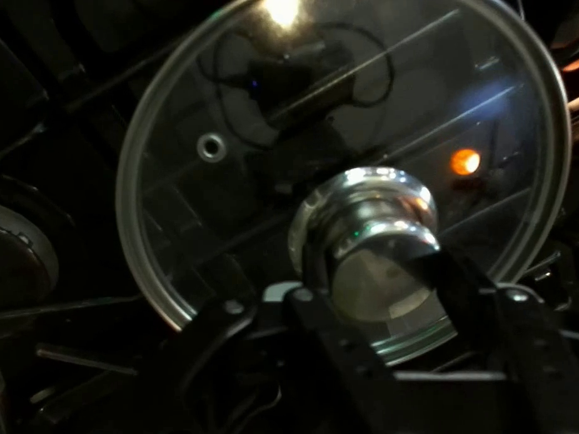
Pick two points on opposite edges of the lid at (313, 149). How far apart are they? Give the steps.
Physical span: about 18.0 cm
Edges: (118, 177), (567, 113)
Span in the image = sqrt((567 - 118)^2 + (177 - 113)^2) = 454 px
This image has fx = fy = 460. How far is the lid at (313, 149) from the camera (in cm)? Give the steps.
Distance from the camera = focal length * physical span / span in the image = 460 * 18.0 / 454 = 18.2 cm
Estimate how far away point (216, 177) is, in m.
0.193
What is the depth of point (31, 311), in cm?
25.3
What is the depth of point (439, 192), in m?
0.216
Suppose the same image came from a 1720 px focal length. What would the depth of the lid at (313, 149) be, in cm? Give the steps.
Distance from the camera = focal length * physical span / span in the image = 1720 * 18.0 / 454 = 68.2 cm
